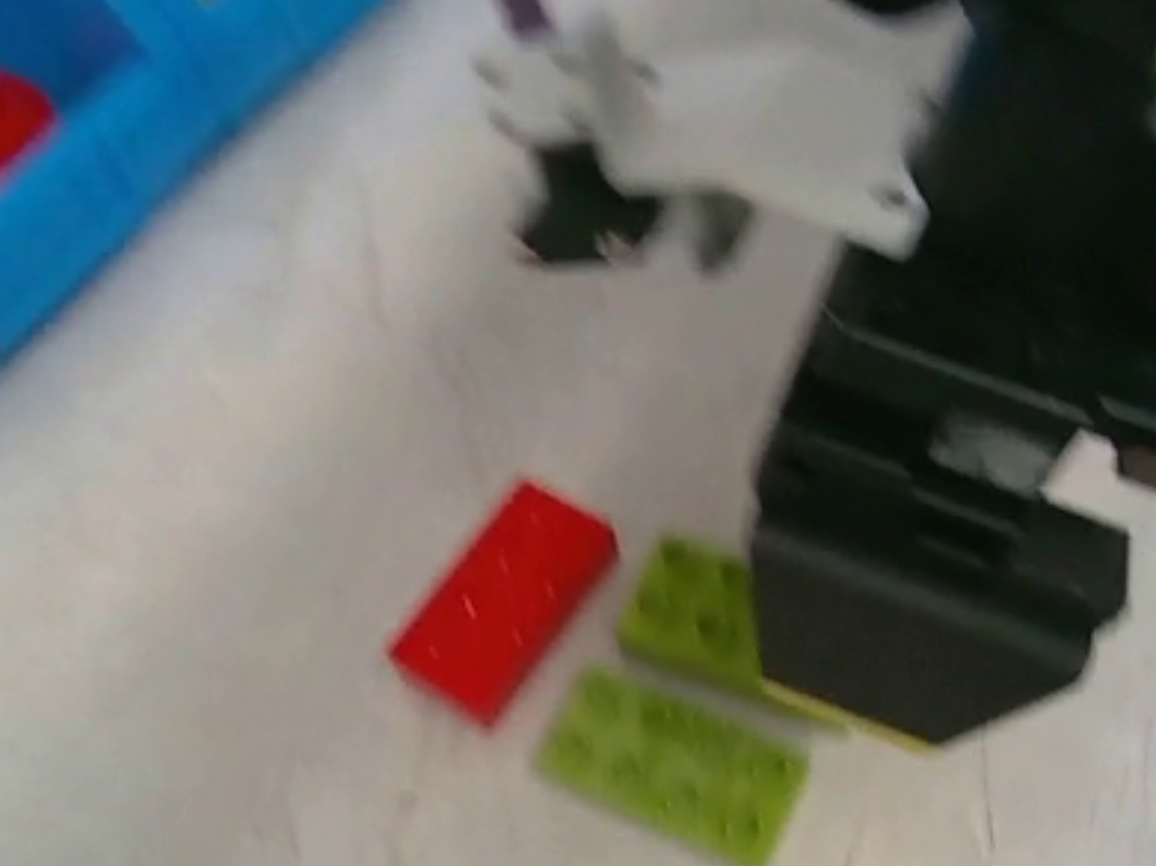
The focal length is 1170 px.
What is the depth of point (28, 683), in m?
0.343
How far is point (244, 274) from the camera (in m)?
0.404
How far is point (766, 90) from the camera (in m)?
0.202
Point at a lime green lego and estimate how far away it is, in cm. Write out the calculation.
Position in the image: (647, 754)
Opposite edges: (560, 714), (786, 817)
Apparent size = √((786 − 560)² + (817 − 714)²) = 248 px
Actual size ≈ 6.3 cm
Distance = focal length × actual size ÷ apparent size = 1170 × 6.3 ÷ 248 = 29.7 cm
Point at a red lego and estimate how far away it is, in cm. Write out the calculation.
Position in the image: (508, 597)
Opposite edges: (436, 693), (575, 508)
Apparent size = √((575 − 436)² + (693 − 508)²) = 231 px
Actual size ≈ 6.3 cm
Distance = focal length × actual size ÷ apparent size = 1170 × 6.3 ÷ 231 = 31.9 cm
